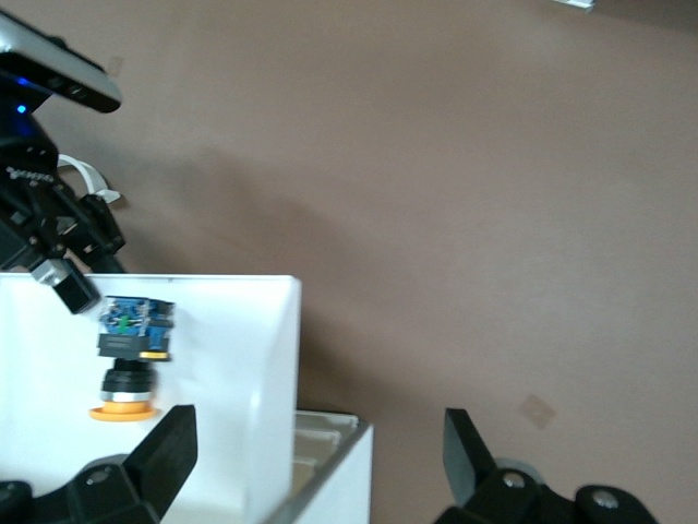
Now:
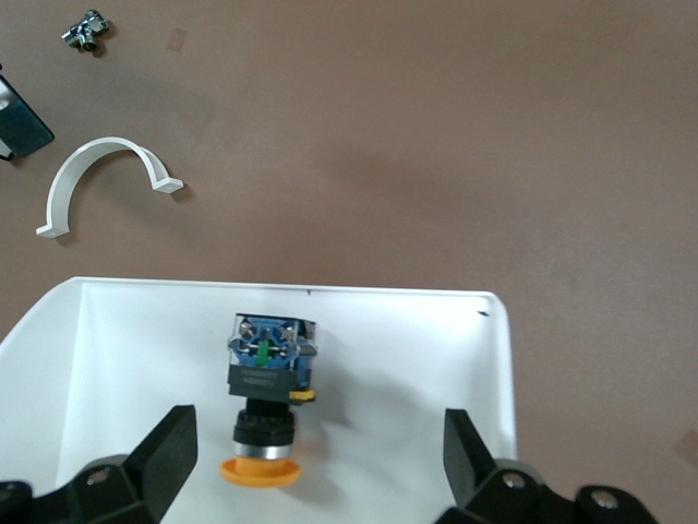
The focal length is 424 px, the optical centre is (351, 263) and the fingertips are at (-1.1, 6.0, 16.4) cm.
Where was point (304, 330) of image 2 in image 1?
[158, 307]
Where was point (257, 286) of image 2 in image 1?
[133, 276]
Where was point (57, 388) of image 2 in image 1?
out of view
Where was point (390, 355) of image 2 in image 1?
[227, 326]
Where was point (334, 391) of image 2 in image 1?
[186, 354]
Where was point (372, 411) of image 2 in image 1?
[212, 367]
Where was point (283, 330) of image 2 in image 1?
[138, 306]
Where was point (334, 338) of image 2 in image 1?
[188, 315]
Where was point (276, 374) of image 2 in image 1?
[131, 339]
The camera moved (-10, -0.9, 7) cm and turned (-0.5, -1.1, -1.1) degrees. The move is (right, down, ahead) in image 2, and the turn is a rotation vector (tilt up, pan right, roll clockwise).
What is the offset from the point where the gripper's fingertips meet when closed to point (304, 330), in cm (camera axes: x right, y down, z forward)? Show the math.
Match in image 1: (158, 307)
Lens distortion: small
Without the rotation = (158, 307) rotated by (0.5, 1.1, 1.1) degrees = (167, 299)
Parallax in x = 167 − 304 = -137 px
Pixels from centre = 167 − 351 = -184 px
Depth = (focal length × move right − pixels from centre × move ahead) / parallax = (424 × (-10) − (-184) × 7) / (-137) = (-4240 − (-1288)) / (-137) = -2952 / (-137) = 21.5 cm
Right of the camera = (x − centre x) × depth / focal length = (304 − 351) × 21.5 / 424 = -2.4 cm
Down from the camera = (y − centre y) × depth / focal length = (330 − 263) × 21.5 / 424 = 3.4 cm
Offset = (right, down, depth) − fingertips = (-2.4, 3.4, 21.5) − (-1.1, 6.0, 16.4) = (-1.3, -2.6, 5.1) cm
Is that point where the fingertips would close? no
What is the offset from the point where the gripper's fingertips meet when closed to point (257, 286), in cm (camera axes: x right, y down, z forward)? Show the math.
Match in image 1: (133, 276)
Lens distortion: small
Without the rotation = (133, 276) rotated by (0.5, 1.1, 1.1) degrees = (143, 268)
Parallax in x = 143 − 257 = -114 px
Pixels from centre = 143 − 351 = -208 px
Depth = (focal length × move right − pixels from centre × move ahead) / parallax = (424 × (-10) − (-208) × 7) / (-114) = (-4240 − (-1456)) / (-114) = -2784 / (-114) = 24.4 cm
Right of the camera = (x − centre x) × depth / focal length = (257 − 351) × 24.4 / 424 = -5.4 cm
Down from the camera = (y − centre y) × depth / focal length = (286 − 263) × 24.4 / 424 = 1.3 cm
Offset = (right, down, depth) − fingertips = (-5.4, 1.3, 24.4) − (-1.1, 6.0, 16.4) = (-4.3, -4.7, 8.0) cm
Is that point where the fingertips would close? no
